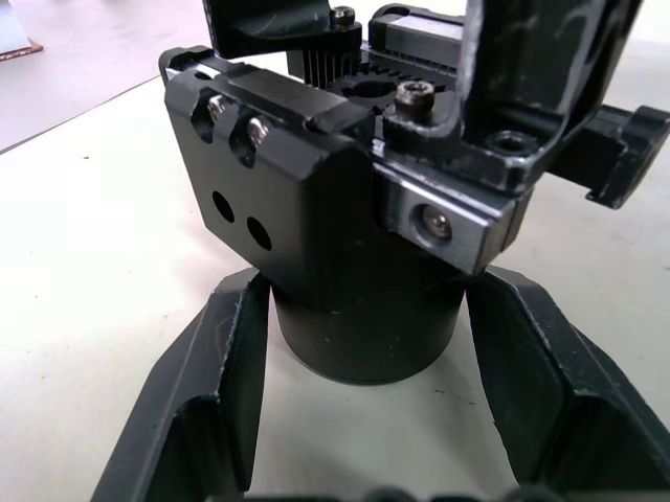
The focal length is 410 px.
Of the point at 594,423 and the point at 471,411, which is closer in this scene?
the point at 594,423

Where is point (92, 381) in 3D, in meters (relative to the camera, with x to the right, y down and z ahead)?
(-0.060, 0.033, 0.101)

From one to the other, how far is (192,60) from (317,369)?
0.069m

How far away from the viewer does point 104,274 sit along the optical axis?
0.127m

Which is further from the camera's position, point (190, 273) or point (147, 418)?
point (190, 273)

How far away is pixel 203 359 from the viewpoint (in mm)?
62

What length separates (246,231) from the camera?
6.9cm

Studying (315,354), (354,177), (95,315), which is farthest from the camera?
(95,315)

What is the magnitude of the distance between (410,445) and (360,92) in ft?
0.240

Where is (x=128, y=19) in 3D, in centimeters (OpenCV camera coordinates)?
(-16.8, -18.8, 32.9)

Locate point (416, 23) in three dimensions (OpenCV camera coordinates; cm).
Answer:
(1.5, -4.2, 7.5)

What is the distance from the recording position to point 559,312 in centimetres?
6.8

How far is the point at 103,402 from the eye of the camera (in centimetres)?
9.7

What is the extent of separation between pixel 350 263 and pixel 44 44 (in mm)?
357

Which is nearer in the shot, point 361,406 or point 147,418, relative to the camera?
point 147,418

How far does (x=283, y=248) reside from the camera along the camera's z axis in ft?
0.208

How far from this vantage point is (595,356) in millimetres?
62

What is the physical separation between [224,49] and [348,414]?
80 millimetres

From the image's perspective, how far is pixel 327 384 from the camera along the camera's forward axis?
0.320ft

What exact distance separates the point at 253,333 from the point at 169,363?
17 millimetres

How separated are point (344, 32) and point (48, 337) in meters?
0.110

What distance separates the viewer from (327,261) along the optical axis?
0.061 metres

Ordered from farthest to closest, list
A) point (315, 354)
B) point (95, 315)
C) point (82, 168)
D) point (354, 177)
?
point (82, 168) → point (95, 315) → point (315, 354) → point (354, 177)
